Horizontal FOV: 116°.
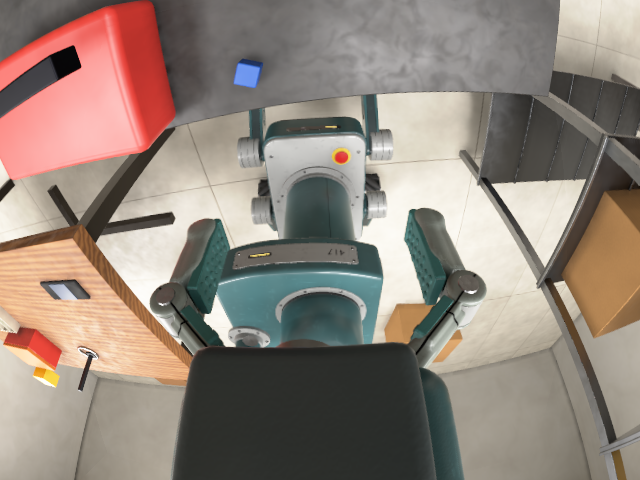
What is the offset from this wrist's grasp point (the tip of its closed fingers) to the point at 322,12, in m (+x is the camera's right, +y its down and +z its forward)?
(0.005, -0.239, 0.157)

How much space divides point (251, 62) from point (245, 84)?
2.7 centimetres

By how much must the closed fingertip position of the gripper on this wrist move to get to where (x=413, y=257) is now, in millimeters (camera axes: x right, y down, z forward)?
(36, 11, -9)

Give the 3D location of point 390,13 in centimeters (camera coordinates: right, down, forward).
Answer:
(7.7, -24.7, 27.6)

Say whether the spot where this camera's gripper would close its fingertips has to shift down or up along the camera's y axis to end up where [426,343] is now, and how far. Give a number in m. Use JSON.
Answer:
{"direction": "down", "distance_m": 0.032}

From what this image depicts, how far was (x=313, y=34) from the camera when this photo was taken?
29.5 centimetres

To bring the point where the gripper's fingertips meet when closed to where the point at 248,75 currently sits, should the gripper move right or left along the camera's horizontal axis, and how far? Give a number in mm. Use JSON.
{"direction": "left", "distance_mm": 75}

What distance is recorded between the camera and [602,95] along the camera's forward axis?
2.567 ft

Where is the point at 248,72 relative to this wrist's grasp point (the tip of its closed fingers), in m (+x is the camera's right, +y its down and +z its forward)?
(-0.075, -0.175, 0.180)

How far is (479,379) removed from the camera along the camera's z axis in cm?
291.4

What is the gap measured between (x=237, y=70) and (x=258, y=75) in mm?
24

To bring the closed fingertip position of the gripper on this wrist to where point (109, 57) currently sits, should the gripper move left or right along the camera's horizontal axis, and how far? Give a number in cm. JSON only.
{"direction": "left", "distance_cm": 18.9}

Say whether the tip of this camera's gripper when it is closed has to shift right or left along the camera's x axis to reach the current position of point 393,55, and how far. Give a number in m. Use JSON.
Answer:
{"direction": "right", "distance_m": 0.086}

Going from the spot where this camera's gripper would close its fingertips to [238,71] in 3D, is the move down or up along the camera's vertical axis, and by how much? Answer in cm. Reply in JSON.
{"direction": "up", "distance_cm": 17.6}

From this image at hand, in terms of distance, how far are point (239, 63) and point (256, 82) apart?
29 mm

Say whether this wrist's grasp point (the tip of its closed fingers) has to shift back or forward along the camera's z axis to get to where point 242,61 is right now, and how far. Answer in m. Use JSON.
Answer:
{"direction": "forward", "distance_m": 0.178}

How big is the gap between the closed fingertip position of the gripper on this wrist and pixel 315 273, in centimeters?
37.0

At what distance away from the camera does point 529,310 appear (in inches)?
88.40

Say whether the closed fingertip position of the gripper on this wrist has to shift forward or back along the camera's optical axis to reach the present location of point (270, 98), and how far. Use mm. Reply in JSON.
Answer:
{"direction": "forward", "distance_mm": 227}

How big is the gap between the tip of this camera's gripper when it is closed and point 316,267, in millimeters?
370
